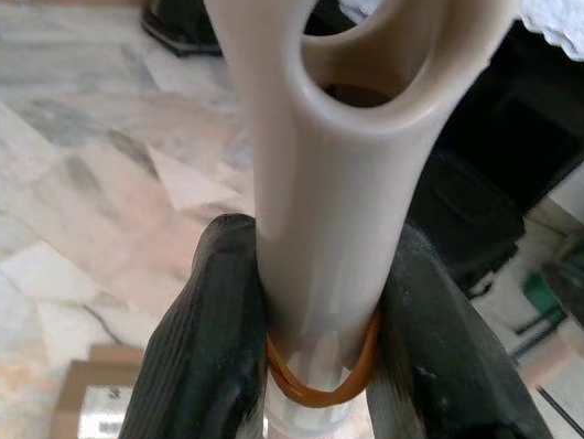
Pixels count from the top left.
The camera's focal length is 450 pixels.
Looking at this photo, is point (97,227) or point (313,290) farther from where the picture was taken? Point (97,227)
How far away from the viewer does point (51,241) sit? Roughly 942 mm
Could you estimate how far point (49,385) is from the camera? Roughly 782 mm
Find the distance between point (288,264) and the camera. Roughly 64 mm
In this picture, how far from the camera is point (154,186)? Roughly 1149 mm
Tell me the distance from the viewpoint to point (75,202). Roughly 1023 mm
distance point (154,186) and point (49,385) Roughly 532 mm
